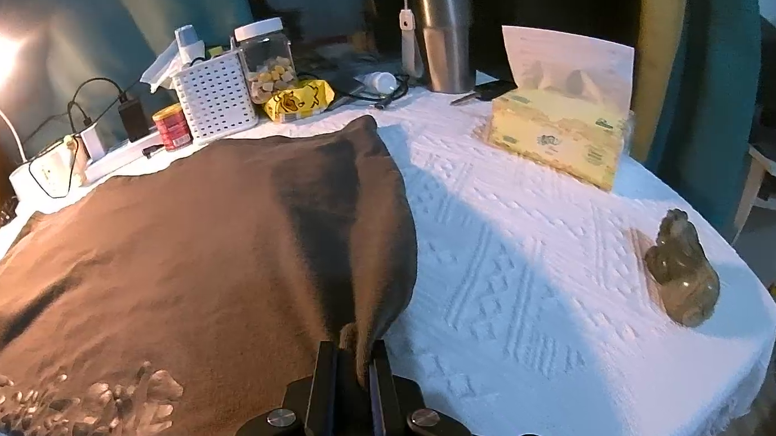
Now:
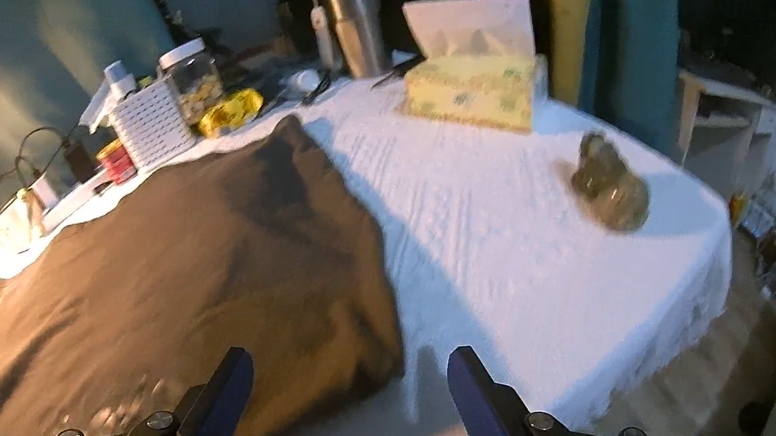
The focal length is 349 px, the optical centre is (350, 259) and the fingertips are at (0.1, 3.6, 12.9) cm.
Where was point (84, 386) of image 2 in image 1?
[90, 352]
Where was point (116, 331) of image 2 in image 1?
[134, 303]
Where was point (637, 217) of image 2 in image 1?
[703, 312]
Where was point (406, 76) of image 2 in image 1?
[493, 102]
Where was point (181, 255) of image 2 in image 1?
[221, 237]
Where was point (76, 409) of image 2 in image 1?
[76, 373]
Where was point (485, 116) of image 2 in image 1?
[568, 163]
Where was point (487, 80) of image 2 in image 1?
[578, 126]
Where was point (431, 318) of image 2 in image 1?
[482, 385]
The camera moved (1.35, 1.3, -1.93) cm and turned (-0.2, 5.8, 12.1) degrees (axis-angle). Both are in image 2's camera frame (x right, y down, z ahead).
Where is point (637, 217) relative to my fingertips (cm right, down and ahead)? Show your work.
Match in image 1: (703, 312)
Lens distortion: too large to triangulate
Estimated depth ≈ 14.9 cm
Right of the camera ≈ 16.5 cm
Down from the camera ≈ -2.4 cm
From the fingertips = (right, down, depth) − fingertips = (16.5, -2.4, 14.9) − (0.1, 3.6, 12.9) = (16.4, -6.0, 2.0) cm
Is that point where the fingertips would close? no
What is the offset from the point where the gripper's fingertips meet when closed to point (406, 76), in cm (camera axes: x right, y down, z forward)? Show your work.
Match in image 1: (493, 102)
Lens distortion: too large to triangulate
Estimated depth ≈ 28.9 cm
Right of the camera ≈ 5.2 cm
Down from the camera ≈ -17.0 cm
From the fingertips = (right, down, depth) − fingertips = (5.2, -17.0, 28.9) − (0.1, 3.6, 12.9) = (5.1, -20.6, 16.0) cm
Is that point where the fingertips would close? no
